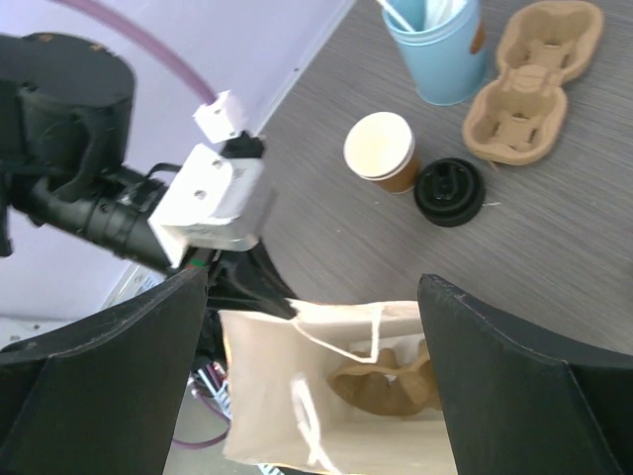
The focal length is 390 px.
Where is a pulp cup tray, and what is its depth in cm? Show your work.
Pixel: (548, 45)
Edges: (496, 63), (565, 94)
Span in pixels = sqrt((565 - 496)**2 + (94 - 63)**2) = 76 px
Actual span ~ 9.3 cm
Depth = focal length * actual span / span in pixels = 390 * 9.3 / 76 = 47.7 cm
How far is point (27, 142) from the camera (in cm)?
19.7
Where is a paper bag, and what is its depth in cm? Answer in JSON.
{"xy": [282, 360], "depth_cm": 35.5}
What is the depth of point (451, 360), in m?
0.114
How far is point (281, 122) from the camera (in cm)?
72.2
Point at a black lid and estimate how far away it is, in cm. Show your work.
Pixel: (449, 187)
Edges: (418, 208), (480, 177)
Span in pixels = sqrt((480 - 418)**2 + (208 - 177)**2) = 69 px
Actual span ~ 8.6 cm
Depth = focal length * actual span / span in pixels = 390 * 8.6 / 69 = 48.6 cm
